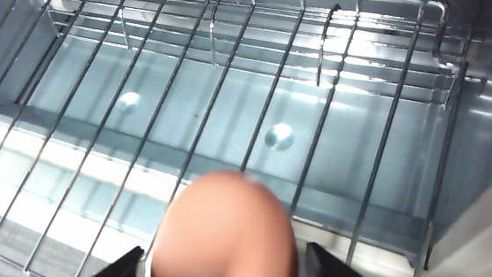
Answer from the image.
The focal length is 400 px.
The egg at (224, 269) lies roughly 0.022 meters from the fingertips.
